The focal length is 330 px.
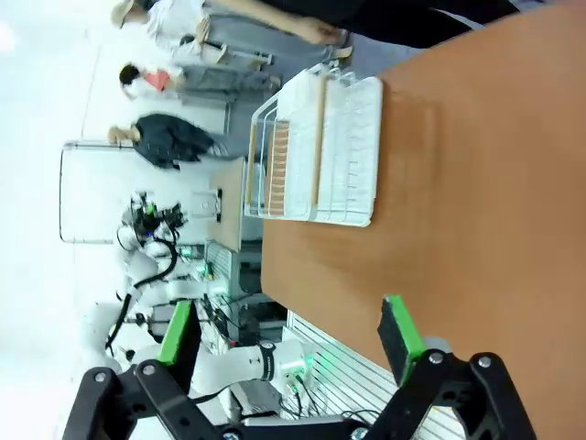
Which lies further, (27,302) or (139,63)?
(139,63)

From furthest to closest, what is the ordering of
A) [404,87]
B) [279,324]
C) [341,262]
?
[279,324]
[341,262]
[404,87]

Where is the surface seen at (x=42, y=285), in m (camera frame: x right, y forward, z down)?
(-2.265, 2.352, 0.532)

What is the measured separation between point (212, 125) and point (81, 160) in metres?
1.394

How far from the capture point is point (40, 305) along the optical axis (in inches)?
92.09

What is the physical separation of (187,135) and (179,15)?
1057 mm

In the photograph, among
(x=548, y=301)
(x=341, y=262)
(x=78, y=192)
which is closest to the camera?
(x=548, y=301)

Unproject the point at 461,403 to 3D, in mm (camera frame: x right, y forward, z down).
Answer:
(57, 91, 60)

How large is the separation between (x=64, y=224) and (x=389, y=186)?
9.432ft

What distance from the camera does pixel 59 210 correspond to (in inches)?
95.53

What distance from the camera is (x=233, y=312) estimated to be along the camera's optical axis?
6.455 feet

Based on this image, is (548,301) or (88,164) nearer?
(548,301)

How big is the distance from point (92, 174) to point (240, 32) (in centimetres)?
185.3

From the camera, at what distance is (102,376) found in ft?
0.283

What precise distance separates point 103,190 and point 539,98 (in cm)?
305.1

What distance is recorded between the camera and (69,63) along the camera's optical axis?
2.346 meters

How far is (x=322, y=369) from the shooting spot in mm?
910

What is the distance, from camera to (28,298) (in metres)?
2.281

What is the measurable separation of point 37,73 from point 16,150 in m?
0.759

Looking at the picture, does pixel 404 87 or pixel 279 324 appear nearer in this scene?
pixel 404 87

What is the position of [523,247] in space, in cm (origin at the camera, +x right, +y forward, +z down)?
(30.1, 36.2, 2.7)

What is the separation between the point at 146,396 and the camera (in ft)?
0.290

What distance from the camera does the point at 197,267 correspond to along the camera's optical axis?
9.077 ft
